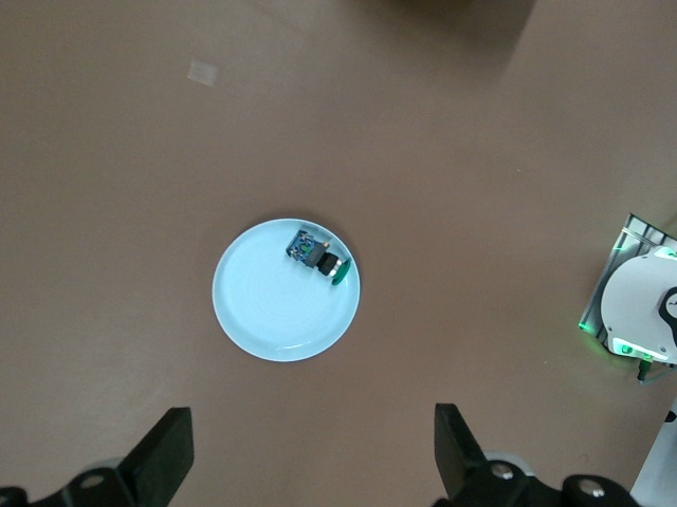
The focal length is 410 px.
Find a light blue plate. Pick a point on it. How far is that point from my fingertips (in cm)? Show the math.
Where the fingertips would meet: at (316, 412), depth ≈ 16.4 cm
Light blue plate: at (282, 312), depth ≈ 52.9 cm
Forward = object depth - fingertip depth = 52.9 - 16.4 = 36.5 cm
Right of the fingertips ≈ -6.6 cm
Down from the fingertips ≈ 0.8 cm
Total distance = √(forward² + right² + down²) = √(36.5² + (-6.6)² + 0.8²) = 37.1 cm
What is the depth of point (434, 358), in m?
0.59
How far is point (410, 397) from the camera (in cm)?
59.3
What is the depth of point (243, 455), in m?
0.55
